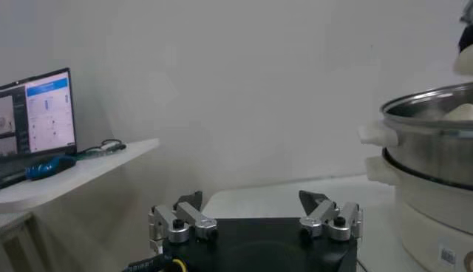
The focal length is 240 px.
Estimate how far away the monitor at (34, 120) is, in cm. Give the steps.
Real size ≈ 23.8 cm
Edges: (31, 77), (38, 154)
Size in pixels = √((38 − 31)² + (154 − 77)²) = 77 px
Depth = focal length × real size ÷ size in pixels = 240 × 23.8 ÷ 77 = 74.2 cm
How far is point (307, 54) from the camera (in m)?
0.621
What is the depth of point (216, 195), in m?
0.723
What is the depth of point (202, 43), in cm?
67.8
